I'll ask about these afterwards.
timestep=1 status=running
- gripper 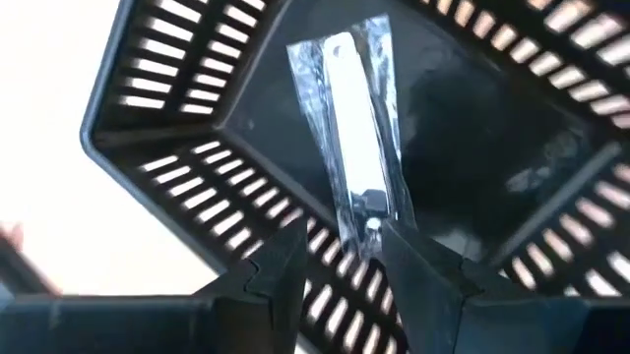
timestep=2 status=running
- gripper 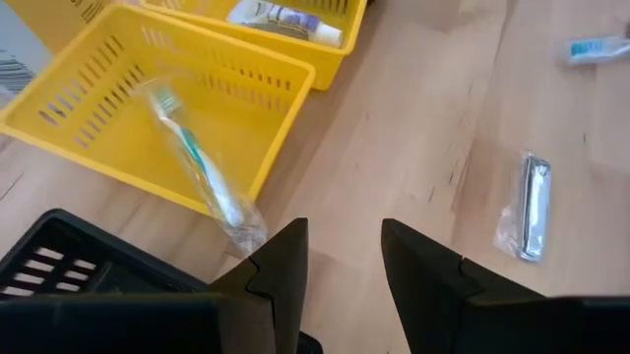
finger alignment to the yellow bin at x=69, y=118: left by 17 cm / up by 2 cm
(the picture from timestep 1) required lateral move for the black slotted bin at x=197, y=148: left
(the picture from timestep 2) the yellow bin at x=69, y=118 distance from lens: 21 cm
